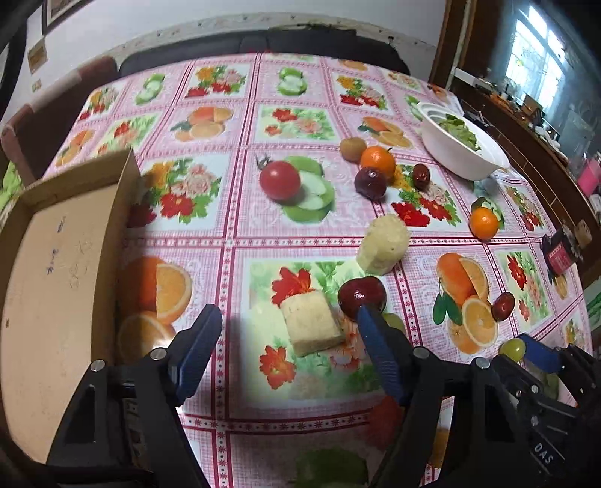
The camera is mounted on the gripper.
Give me the range from the camera to the pale yellow fruit wedge located at column 311, row 325. (in m) Digits only. 0.10
Depth reading at the dark red plum located at column 361, row 297? (in m) Digits only. 0.12
What is the depth value of the point at column 329, row 217? (in m) Digits only. 0.18
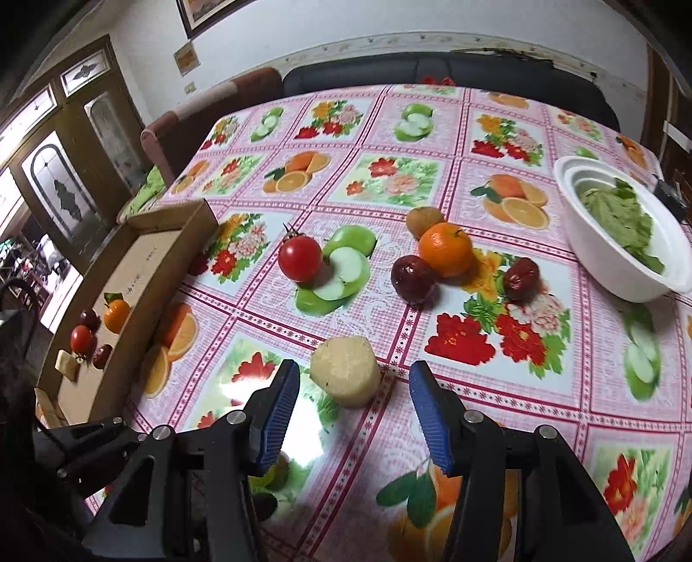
Give me the range from the camera to the tablecloth located at column 433, row 182. (in m) Digits only. 0.23
Depth reading at the point at column 479, row 116? (in m) Digits only. 0.26
What is the depth value of the point at column 384, row 478? (in m) Digits only. 0.11
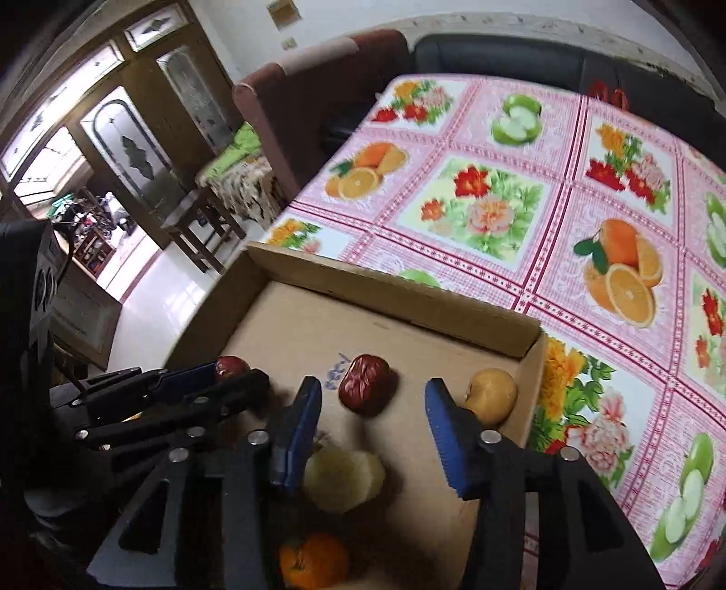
Give me the range from the camera to the wrinkled red date located at column 366, row 385. (in m) Digits only. 0.13
Depth reading at the pale yellow fruit located at column 343, row 472? (in m) Digits only. 0.10
What is the depth value of the fruit-print tablecloth located at column 499, row 204? (in m) Digits only. 0.19
